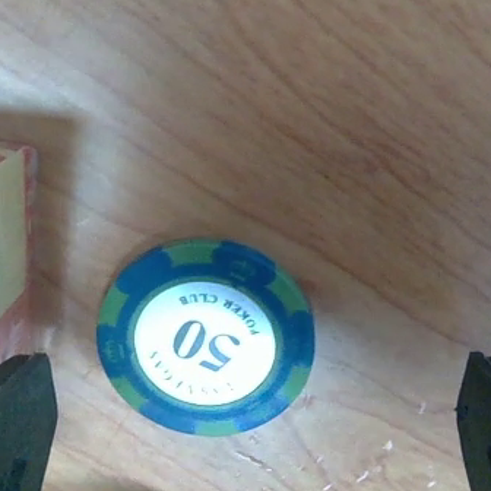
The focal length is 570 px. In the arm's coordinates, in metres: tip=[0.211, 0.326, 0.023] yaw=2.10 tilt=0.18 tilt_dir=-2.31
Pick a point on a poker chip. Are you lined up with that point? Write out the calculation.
Poker chip: at (205, 333)
Going straight down, the gripper lands at: (258, 352)
Error right in the image ≈ -0.010 m
Error up in the image ≈ 0.003 m
Image right, in the arm's axes = (cos(yaw), sin(yaw)) = (cos(2.10), sin(2.10)) = (-0.505, 0.863)
Image up, in the arm's axes = (-sin(yaw), cos(yaw)) = (-0.863, -0.505)
Move = error right × image right + error up × image up = -0.010 × (-0.505, 0.863) + 0.003 × (-0.863, -0.505) = (0.002, -0.010) m
Goal = tip + move = (0.211, 0.326) + (0.002, -0.010) = (0.213, 0.316) m
Distance to move = √(0.002² + (-0.010)²) = 0.010 m
Lined up (within 0.02 m)? 0.010 < 0.02, so yes
